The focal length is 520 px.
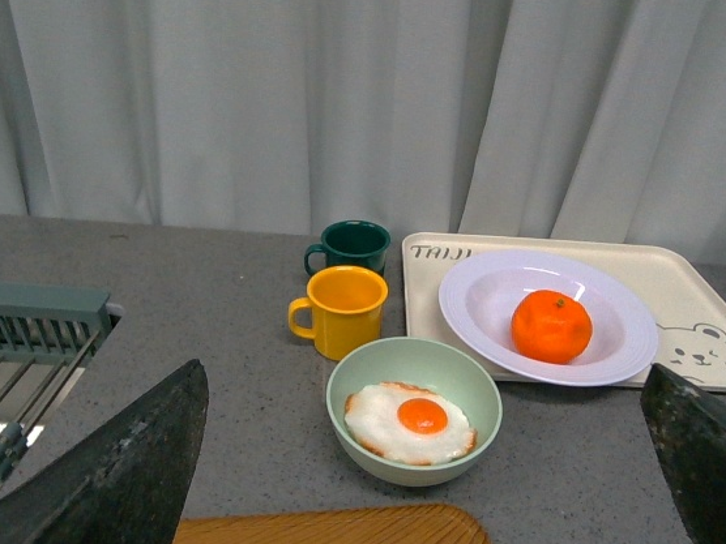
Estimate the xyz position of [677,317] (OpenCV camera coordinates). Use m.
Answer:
(0.369, 0.054, 0.600)

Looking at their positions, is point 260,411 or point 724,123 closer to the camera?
point 260,411

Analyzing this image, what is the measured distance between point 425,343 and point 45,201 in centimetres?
60.5

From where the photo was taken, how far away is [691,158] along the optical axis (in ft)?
2.092

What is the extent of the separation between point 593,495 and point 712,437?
37.1 cm

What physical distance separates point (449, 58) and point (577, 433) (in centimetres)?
41.7

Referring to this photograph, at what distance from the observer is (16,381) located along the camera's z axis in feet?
1.817

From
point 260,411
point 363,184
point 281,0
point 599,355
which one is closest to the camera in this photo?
point 260,411

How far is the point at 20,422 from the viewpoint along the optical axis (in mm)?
494

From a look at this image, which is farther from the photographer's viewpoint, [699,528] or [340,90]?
[340,90]

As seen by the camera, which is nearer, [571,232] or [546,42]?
[546,42]

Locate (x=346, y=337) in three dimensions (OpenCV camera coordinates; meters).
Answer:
(-0.015, 0.062, 0.494)

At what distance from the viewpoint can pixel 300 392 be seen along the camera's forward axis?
0.477 m

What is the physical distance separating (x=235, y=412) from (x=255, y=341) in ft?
0.325

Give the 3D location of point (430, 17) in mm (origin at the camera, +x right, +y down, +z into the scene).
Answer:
(73, -276, 567)

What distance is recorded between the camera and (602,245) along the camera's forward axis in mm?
710

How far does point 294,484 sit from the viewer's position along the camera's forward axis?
1.288 ft

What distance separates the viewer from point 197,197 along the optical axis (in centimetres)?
71.4

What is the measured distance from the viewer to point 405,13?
1.868 feet

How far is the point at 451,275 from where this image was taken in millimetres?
592

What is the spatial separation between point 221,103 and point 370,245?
252mm

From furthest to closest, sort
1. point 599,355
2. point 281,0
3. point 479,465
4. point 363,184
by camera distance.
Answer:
1. point 363,184
2. point 281,0
3. point 599,355
4. point 479,465
